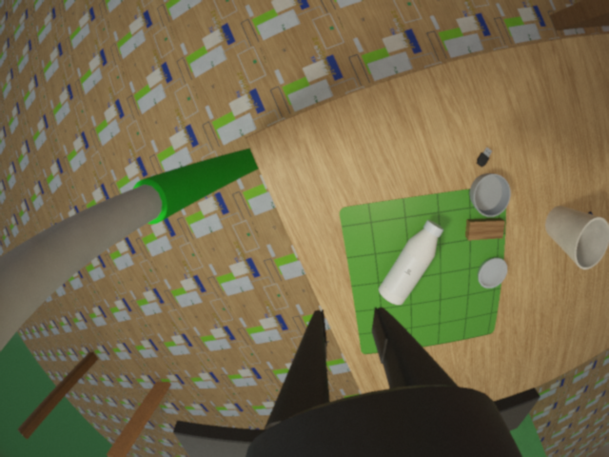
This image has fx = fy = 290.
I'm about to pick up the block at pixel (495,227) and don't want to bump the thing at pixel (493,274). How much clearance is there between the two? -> 41 mm
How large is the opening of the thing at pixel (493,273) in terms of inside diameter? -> 55 mm
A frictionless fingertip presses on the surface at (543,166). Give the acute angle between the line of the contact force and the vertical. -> 0 degrees
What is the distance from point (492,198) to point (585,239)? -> 211 mm
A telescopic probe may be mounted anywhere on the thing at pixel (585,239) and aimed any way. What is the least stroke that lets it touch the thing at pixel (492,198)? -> 112 mm
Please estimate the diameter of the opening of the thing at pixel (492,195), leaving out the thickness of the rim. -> 65 mm
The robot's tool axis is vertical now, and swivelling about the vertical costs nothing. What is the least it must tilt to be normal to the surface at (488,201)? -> 0 degrees
